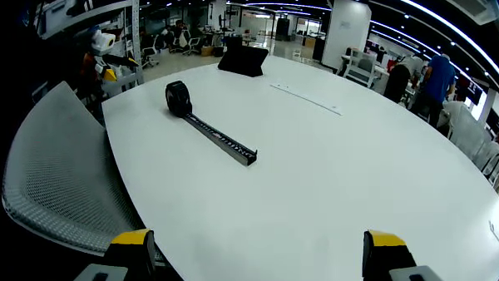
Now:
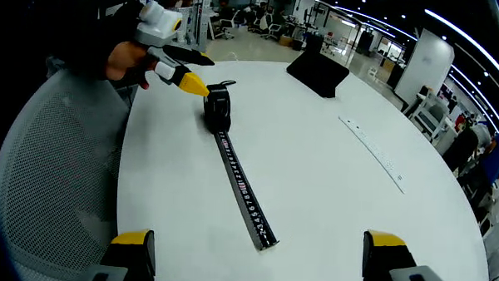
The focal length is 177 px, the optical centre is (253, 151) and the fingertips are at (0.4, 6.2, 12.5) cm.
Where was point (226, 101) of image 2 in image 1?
[185, 90]
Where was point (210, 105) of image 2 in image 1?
[175, 96]
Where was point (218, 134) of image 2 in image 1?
[185, 116]
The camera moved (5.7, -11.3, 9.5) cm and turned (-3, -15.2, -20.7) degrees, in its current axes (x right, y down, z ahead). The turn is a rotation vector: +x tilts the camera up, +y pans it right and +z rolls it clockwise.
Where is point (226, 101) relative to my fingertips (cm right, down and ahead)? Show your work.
Match in image 1: (185, 90)
Lens distortion: too large to triangulate
Depth by eye ≈ 32.4 cm
Right of the camera ≈ -5.1 cm
Down from the camera ≈ -9.4 cm
From the fingertips = (right, down, depth) − fingertips = (-5.1, -9.4, 32.4) − (0.4, 6.2, 12.5) = (-5.5, -15.6, 19.9) cm
Would the fingertips close on that exact spot? no
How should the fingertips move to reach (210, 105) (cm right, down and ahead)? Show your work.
Match in image 1: (175, 96)
Lens distortion: too large to triangulate
Depth by eye ≈ 32.3 cm
Right of the camera ≈ -8.2 cm
Down from the camera ≈ -8.6 cm
From the fingertips = (right, down, depth) − fingertips = (-8.2, -8.6, 32.3) − (0.4, 6.2, 12.5) = (-8.6, -14.8, 19.8) cm
Would the fingertips close on that exact spot? no
